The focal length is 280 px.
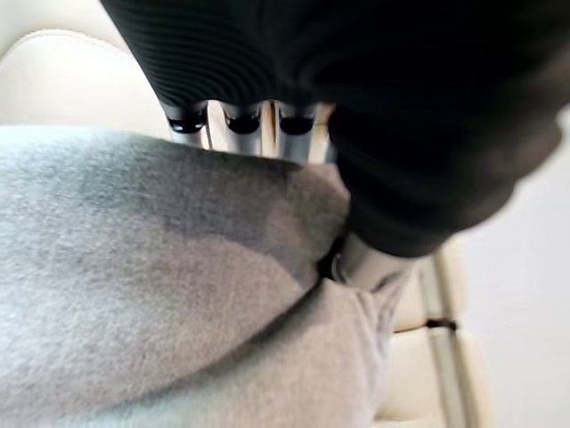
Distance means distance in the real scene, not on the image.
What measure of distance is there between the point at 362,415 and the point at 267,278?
5.6 cm

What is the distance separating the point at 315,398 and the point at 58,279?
87mm

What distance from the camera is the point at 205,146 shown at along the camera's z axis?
0.428 ft

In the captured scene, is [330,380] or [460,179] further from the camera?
[330,380]

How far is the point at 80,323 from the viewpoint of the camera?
0.268 feet

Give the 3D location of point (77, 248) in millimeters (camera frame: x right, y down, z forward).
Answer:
(-65, 6, 86)

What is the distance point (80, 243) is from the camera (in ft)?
0.283

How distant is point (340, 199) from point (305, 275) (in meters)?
0.029

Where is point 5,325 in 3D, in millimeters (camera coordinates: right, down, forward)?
(-79, 27, 76)

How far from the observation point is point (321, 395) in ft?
0.289

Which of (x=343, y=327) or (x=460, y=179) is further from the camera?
(x=343, y=327)

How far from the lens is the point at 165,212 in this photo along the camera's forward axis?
9.3cm

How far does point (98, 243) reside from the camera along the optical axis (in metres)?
0.087

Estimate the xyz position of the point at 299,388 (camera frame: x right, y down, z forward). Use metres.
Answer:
(0.003, 0.049, 0.087)

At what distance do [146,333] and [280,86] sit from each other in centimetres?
8.4

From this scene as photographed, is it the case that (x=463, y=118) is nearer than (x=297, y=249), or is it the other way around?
(x=463, y=118)

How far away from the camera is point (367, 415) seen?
96 millimetres

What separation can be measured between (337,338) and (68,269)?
87mm

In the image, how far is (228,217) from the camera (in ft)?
0.319

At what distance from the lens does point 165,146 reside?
96 millimetres

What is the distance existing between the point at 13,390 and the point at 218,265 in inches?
2.44
